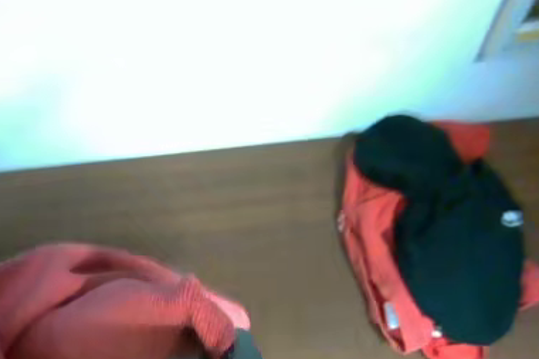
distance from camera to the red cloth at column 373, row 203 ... 0.63 m
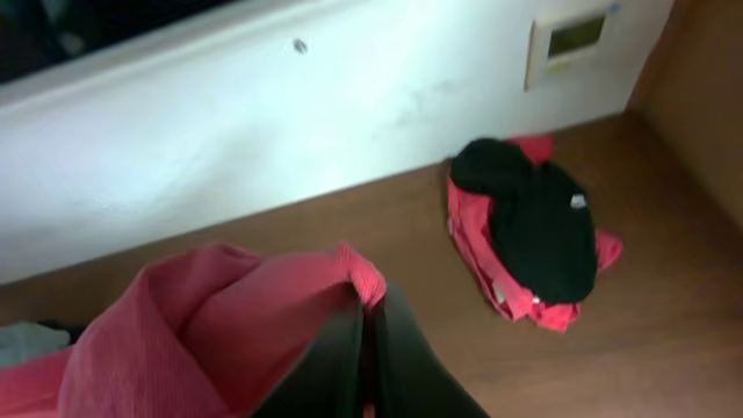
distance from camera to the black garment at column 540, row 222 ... 0.60 m
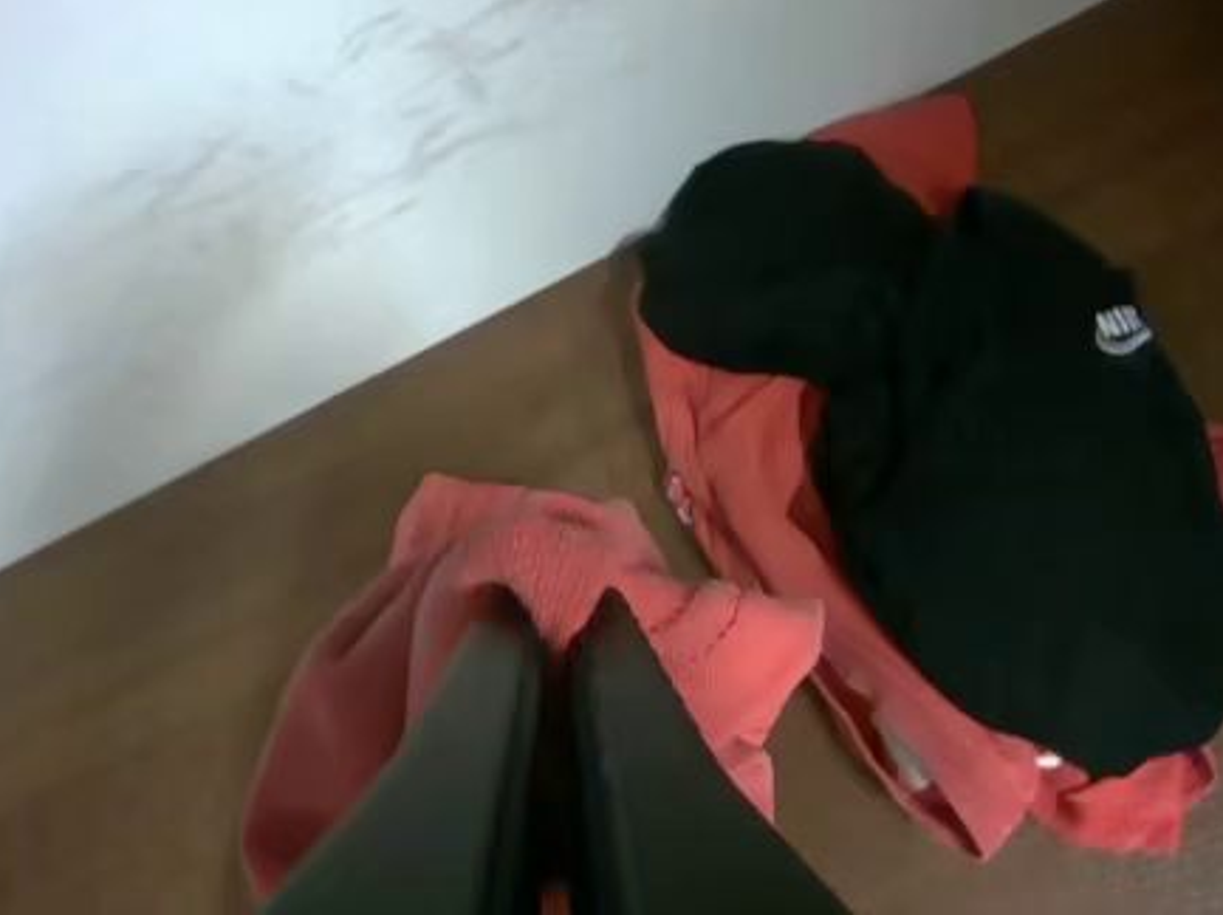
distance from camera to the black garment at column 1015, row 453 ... 0.37 m
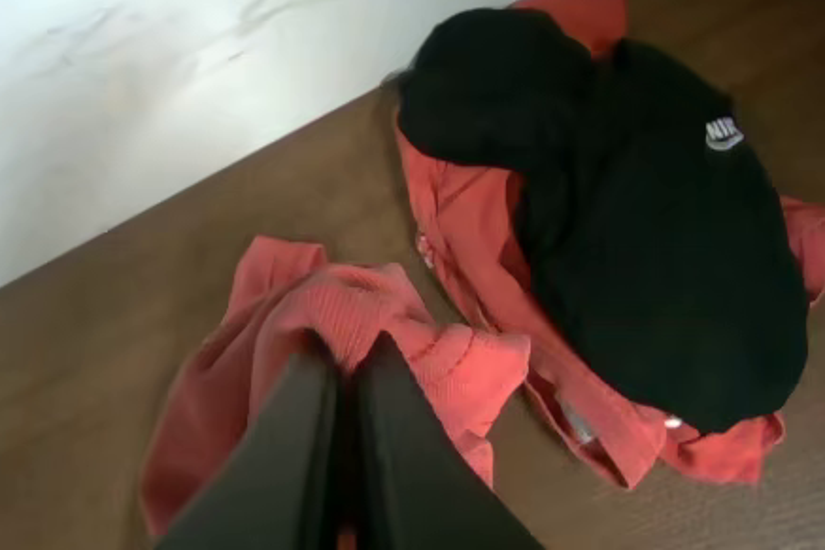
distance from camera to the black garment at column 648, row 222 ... 0.37 m
